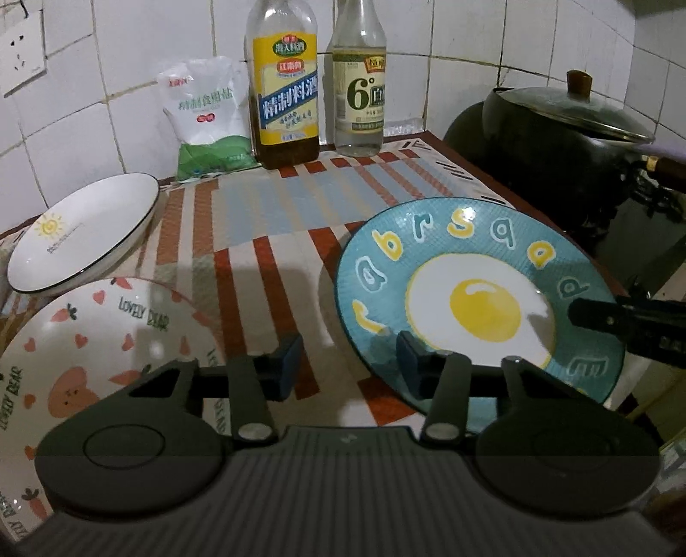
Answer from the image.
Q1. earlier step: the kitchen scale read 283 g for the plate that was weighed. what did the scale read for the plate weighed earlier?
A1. it read 283 g.

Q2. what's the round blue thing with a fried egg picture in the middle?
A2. a plate

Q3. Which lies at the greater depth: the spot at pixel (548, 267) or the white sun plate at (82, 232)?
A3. white sun plate at (82, 232)

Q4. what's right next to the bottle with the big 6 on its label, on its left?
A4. a bottle with a yellow and blue label

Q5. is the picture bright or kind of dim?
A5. it's kind of dim, with shadows over the table and the corner by the stove.

